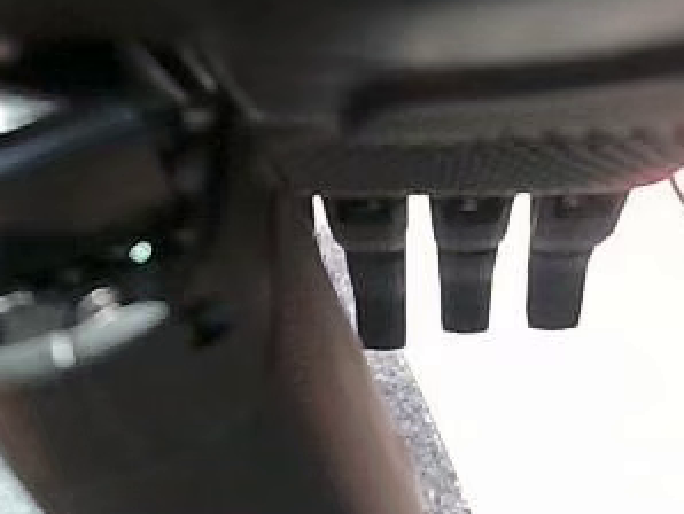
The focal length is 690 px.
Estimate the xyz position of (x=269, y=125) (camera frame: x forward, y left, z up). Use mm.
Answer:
(59, 6, 10)

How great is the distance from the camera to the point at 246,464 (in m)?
0.061

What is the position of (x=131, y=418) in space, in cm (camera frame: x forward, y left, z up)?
(5.7, 1.7, -1.4)

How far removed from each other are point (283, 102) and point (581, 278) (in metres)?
0.093

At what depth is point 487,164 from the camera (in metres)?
0.066

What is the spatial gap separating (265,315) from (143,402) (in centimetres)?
1.2

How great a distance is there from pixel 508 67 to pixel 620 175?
2.2cm

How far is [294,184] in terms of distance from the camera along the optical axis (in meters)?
0.065

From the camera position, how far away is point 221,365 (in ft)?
0.191

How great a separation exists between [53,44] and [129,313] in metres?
0.020

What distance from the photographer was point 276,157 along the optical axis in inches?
2.44

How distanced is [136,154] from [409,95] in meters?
0.022

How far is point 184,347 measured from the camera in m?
0.057

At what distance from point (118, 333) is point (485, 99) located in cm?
3.4

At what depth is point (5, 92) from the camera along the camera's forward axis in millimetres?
58

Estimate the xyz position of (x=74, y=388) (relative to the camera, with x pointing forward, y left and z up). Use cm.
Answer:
(5.6, 2.1, -1.1)

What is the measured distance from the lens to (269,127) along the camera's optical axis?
0.195 ft

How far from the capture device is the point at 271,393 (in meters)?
0.061
